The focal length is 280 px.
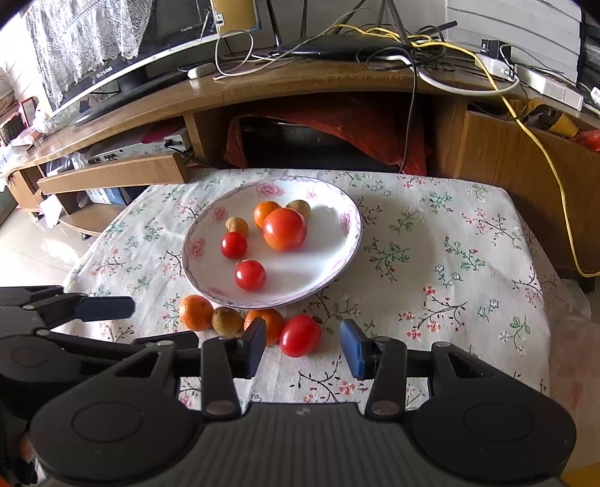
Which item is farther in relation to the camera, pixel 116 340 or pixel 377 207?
pixel 377 207

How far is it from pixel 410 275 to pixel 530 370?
14.5cm

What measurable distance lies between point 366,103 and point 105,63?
0.695 m

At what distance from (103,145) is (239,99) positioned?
0.422 m

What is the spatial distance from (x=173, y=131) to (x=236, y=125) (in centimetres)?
11.8

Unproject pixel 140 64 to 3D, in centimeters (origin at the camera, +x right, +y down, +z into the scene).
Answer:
(-40.3, -48.8, 47.8)

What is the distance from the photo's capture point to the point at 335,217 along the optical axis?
0.964 ft

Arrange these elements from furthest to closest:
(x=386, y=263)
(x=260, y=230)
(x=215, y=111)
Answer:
1. (x=215, y=111)
2. (x=260, y=230)
3. (x=386, y=263)

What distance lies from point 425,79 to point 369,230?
0.211 metres

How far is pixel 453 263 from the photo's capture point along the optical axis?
0.246 metres

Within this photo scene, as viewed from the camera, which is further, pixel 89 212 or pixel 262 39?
pixel 89 212

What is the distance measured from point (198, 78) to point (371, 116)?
372 mm

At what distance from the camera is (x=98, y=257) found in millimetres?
324

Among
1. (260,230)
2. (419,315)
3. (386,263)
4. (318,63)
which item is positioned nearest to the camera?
(419,315)

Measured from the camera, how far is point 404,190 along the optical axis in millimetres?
330

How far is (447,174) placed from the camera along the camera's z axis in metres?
0.421

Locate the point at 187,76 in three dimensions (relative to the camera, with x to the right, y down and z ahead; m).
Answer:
(-0.267, -0.431, 0.507)

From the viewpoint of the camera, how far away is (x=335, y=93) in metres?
0.425

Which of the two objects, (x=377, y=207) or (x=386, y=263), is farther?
(x=377, y=207)

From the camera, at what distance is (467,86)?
0.867ft

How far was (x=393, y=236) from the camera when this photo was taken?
285 millimetres

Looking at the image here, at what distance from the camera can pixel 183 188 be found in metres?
0.418

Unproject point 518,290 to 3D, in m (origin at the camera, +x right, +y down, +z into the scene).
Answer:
(0.204, 0.028, 0.205)
